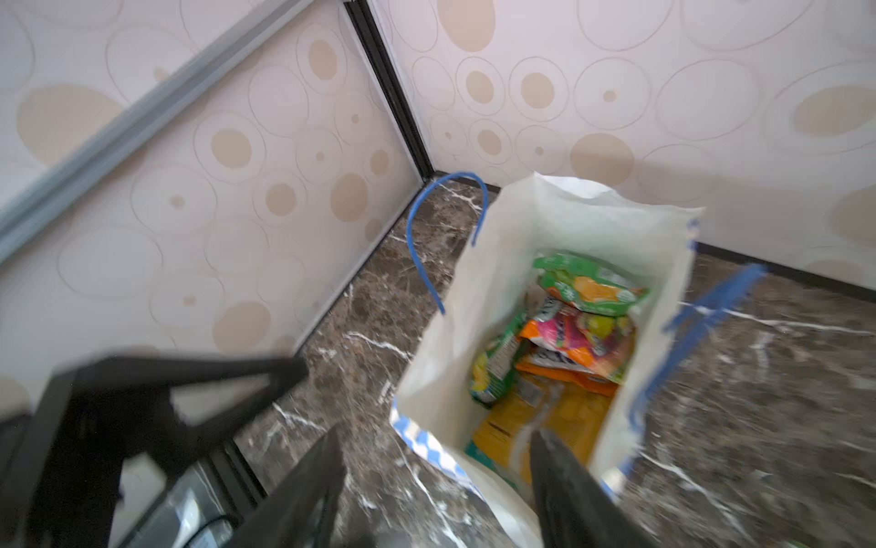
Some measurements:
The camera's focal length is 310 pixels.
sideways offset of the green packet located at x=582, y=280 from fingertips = 0.18 m right.
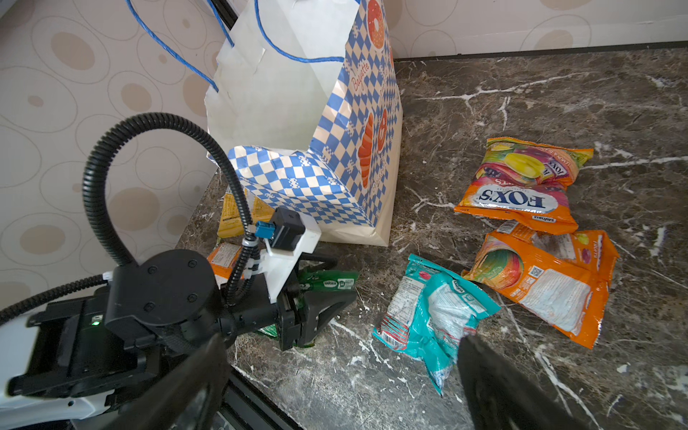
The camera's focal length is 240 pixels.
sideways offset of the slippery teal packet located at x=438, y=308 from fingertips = 0.13 m right.
